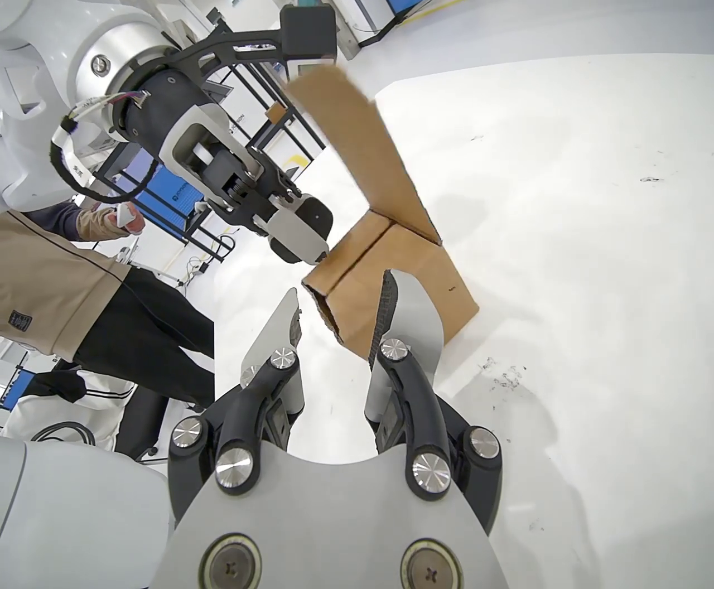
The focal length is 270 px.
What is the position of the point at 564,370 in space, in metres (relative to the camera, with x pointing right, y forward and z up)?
(0.127, 0.144, -0.047)

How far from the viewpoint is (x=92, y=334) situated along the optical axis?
64.6cm

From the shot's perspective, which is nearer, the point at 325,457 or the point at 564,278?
the point at 564,278

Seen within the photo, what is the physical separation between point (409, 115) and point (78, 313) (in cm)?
82.3

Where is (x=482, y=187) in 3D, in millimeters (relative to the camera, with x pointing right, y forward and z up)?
(138, 254, 95)

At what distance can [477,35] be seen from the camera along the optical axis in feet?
5.84

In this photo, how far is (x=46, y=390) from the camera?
1021 millimetres

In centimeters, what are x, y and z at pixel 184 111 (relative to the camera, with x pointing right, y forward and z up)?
(-8.8, 15.4, 10.1)

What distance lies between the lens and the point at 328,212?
226 millimetres

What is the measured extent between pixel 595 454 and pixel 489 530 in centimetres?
11.4

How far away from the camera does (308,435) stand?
0.23 m

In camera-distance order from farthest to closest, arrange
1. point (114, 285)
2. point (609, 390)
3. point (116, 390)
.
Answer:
point (116, 390), point (114, 285), point (609, 390)

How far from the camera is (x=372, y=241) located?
0.18 metres

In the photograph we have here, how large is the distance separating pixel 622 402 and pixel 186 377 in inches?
36.49

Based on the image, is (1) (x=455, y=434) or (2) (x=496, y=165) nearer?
(1) (x=455, y=434)

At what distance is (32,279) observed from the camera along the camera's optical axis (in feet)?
1.89

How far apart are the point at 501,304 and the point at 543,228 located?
68mm

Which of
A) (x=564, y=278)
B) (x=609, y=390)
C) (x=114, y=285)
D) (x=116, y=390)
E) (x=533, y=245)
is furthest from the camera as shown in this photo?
(x=116, y=390)

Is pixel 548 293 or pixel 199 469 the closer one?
pixel 199 469

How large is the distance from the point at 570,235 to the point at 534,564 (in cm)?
19.0

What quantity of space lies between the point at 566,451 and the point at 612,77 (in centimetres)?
31.7

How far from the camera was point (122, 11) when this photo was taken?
14.4 cm

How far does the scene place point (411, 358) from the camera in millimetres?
83
